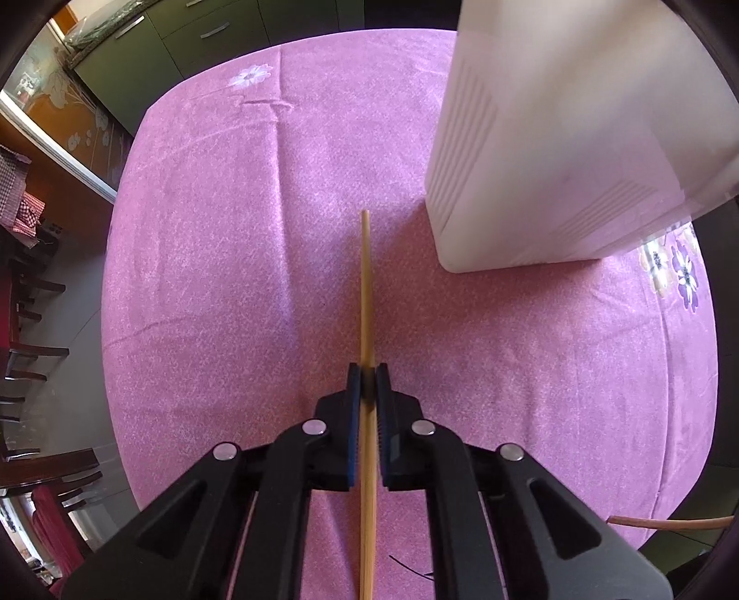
the pale chopstick near x=366, y=277 depth estimate ... 14.0cm
the point at x=300, y=280 depth from viewpoint ... 14.3cm
sensor-to-point at x=329, y=303 distance ... 14.0cm
depth order the point at x=277, y=112 vs the point at x=147, y=325 - farther ... the point at x=277, y=112
Euclidean the point at x=311, y=189–the point at x=277, y=112 ... 8.4cm
distance from camera to the point at x=291, y=257 ... 14.5cm
the point at x=311, y=189 distance from viewpoint ... 15.3cm
